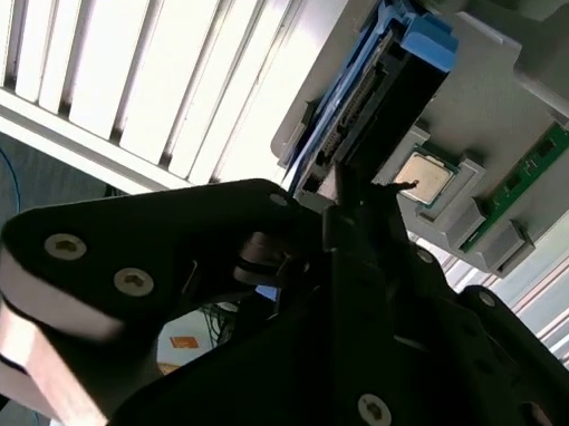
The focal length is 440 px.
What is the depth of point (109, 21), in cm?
28.5
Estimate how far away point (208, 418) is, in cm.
6.1
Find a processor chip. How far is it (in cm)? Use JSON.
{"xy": [425, 171], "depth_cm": 30.1}
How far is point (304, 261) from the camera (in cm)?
10.9
